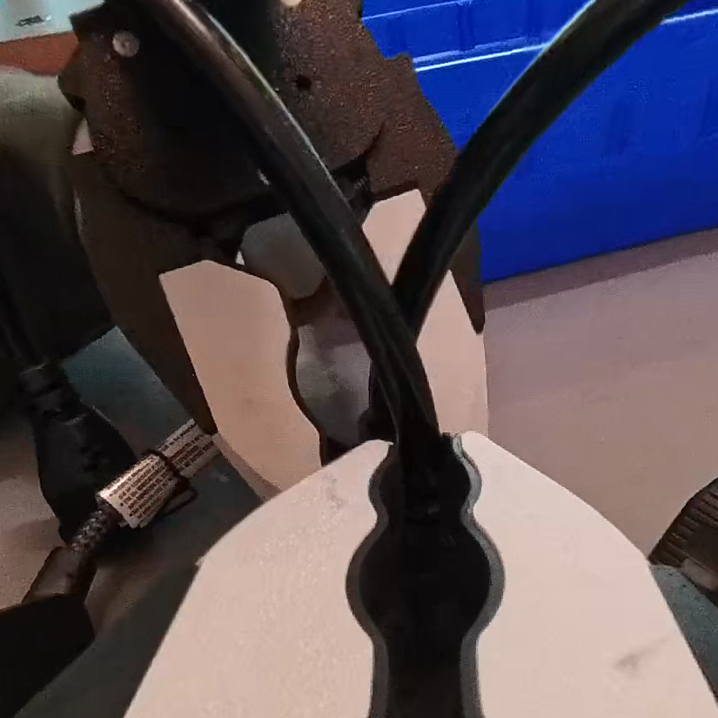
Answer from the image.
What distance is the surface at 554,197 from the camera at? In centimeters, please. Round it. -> 33 centimeters
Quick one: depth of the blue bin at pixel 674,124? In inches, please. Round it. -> 13 inches
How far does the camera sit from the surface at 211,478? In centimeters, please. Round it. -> 27 centimeters
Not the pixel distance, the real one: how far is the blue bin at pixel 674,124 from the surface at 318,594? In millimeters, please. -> 309 millimeters
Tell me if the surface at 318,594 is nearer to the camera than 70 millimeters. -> no
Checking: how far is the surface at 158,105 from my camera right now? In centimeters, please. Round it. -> 18 centimeters
